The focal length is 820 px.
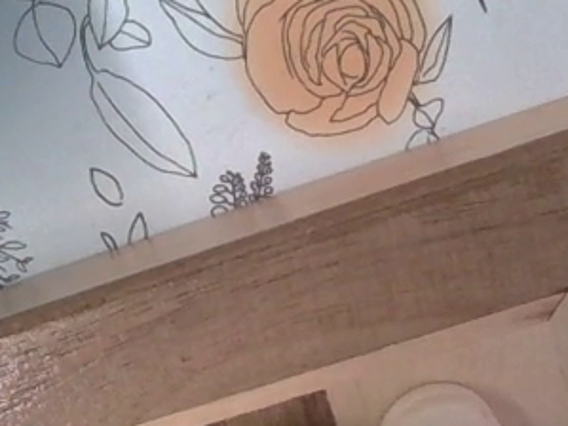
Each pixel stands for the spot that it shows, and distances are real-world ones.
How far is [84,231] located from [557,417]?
7.4cm

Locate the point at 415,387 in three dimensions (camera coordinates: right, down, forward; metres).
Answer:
(0.017, 0.023, 0.104)

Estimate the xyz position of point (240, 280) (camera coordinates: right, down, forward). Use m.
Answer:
(-0.005, 0.009, 0.102)

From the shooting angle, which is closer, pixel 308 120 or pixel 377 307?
pixel 377 307

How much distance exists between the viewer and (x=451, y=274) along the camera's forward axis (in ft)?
0.331

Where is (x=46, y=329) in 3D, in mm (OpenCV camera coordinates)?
(-31, 15, 104)

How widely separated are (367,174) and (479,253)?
0.069 feet

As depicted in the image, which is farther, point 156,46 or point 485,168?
point 156,46

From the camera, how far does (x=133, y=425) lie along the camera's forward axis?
0.106 m

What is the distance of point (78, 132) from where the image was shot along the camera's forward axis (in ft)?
0.405

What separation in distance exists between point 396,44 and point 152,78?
3.6 cm

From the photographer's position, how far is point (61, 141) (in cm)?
12.4

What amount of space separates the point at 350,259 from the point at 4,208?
0.058 meters

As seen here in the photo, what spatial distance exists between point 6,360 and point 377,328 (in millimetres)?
48

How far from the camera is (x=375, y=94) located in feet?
0.398

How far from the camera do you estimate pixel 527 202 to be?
0.324 feet

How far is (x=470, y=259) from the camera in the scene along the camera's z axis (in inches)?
3.95

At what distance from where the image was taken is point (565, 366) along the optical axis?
10.3cm

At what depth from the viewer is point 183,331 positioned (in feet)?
0.338

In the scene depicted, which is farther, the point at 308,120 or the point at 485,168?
the point at 308,120

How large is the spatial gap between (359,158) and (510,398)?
4.1cm
